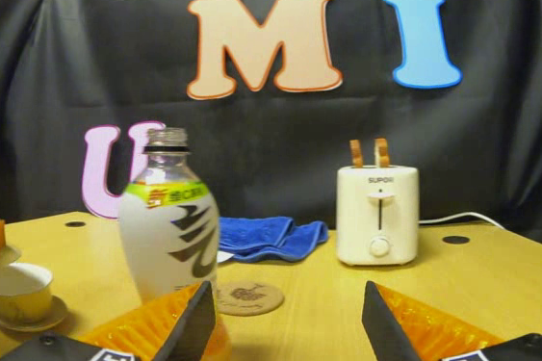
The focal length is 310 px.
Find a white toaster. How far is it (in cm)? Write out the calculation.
Location: (377, 215)
Opposite edges: (336, 202), (419, 202)
Size in the image = 419 − 336 = 83 px
Real size ≈ 12.0 cm
Distance from the camera = focal length × real size / size in the image = 310 × 12.0 / 83 = 44.8 cm
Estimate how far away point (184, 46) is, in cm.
68.5
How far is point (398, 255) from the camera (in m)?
0.401
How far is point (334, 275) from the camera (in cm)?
39.2
